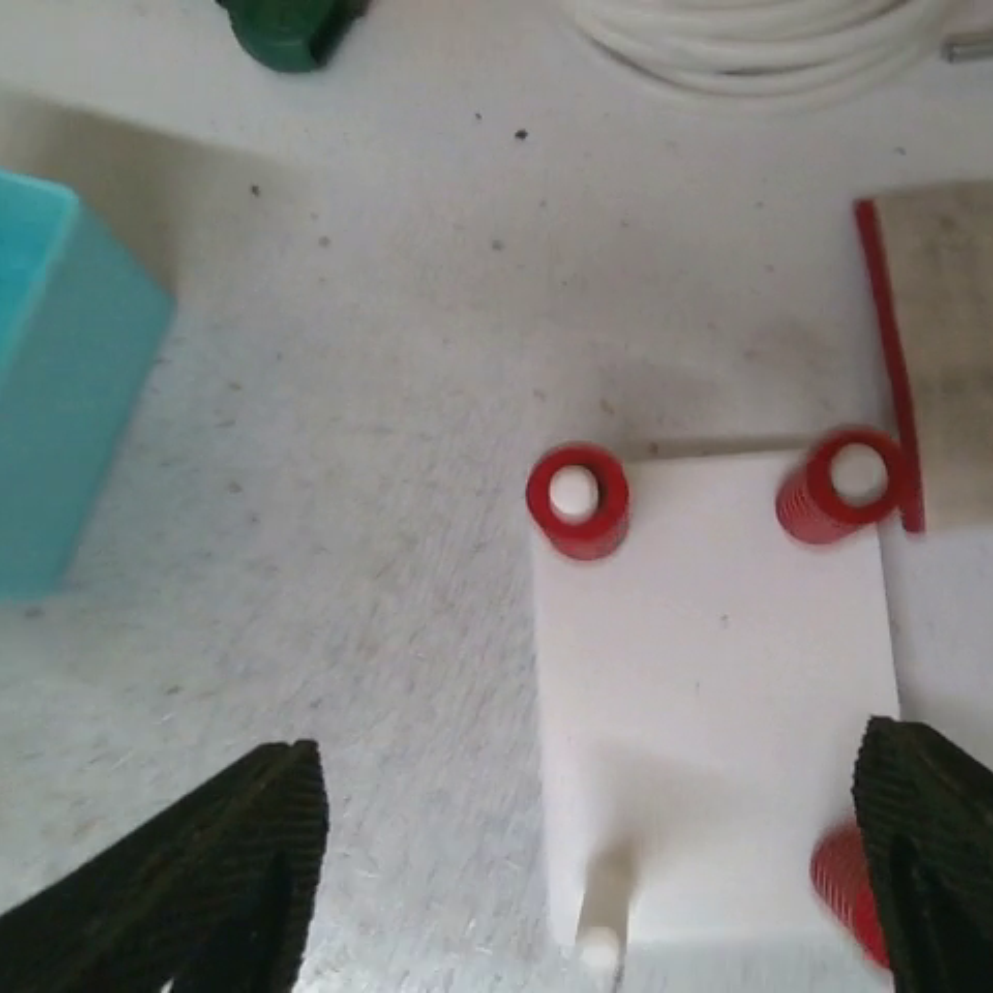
Operator: Please report the distance between the fingertips and the teal bin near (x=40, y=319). Use inches. Reply in plain English.
Robot: My estimate: 9.7 inches.
Operator: How long is a straight line from the fingertips to the white base plate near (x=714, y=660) in inches? Reply in plain English.
Robot: Around 7.3 inches to the white base plate.
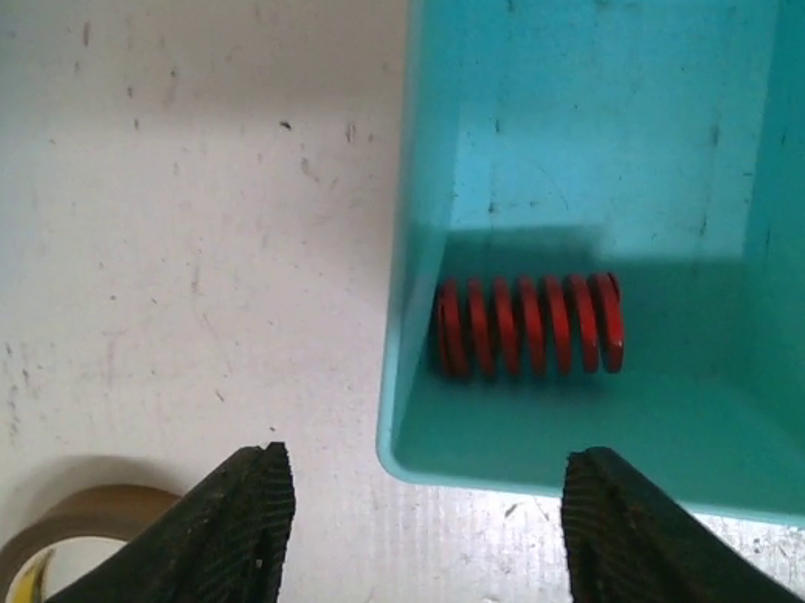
Operator: Please report the distance between the fingertips and the teal bin near (x=661, y=95). Use inches. Reply in plain English.
Robot: My estimate: 5.5 inches.
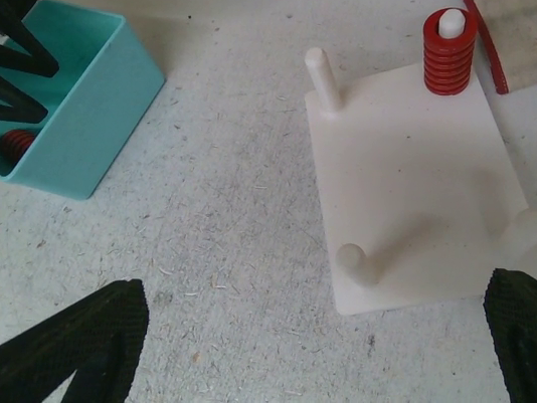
Operator: Please report the distance between the fingertips and the large red spring near (x=446, y=56). Use inches. Reply in plain English.
Robot: My estimate: 7.1 inches.
